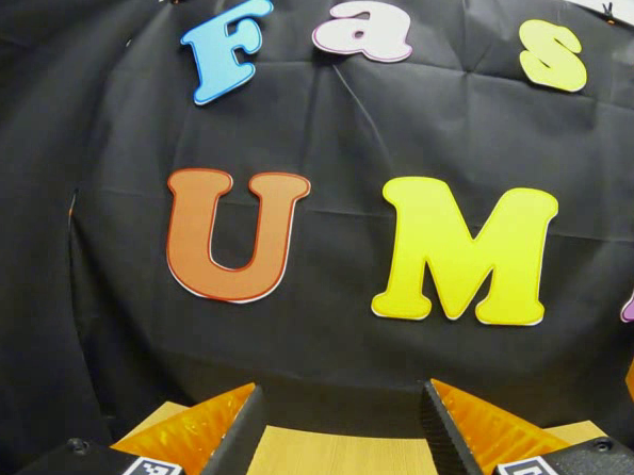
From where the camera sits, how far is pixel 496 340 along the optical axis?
0.57 m

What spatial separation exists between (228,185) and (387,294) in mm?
399

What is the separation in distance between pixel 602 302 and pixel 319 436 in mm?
713

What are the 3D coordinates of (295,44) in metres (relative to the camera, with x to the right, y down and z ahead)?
(-0.061, -0.497, 0.660)

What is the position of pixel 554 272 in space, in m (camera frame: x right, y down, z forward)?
(0.460, 0.073, 0.545)

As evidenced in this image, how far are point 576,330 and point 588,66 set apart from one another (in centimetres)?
72.2

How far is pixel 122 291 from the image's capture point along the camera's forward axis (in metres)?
0.68

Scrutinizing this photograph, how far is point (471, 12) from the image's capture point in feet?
1.97

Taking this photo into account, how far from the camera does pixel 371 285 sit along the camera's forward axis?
2.050 feet

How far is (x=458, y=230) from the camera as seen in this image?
58.7cm

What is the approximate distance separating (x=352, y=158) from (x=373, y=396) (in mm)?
545

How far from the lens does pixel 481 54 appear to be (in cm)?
59.5

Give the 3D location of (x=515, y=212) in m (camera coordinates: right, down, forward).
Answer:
(0.369, -0.057, 0.562)

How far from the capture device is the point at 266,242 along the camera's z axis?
25.97 inches

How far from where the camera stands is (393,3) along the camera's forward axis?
631mm

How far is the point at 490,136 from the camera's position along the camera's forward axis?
0.58 metres

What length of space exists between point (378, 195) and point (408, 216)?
0.237ft

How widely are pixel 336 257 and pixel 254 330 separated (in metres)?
0.24

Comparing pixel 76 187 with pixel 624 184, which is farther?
pixel 76 187
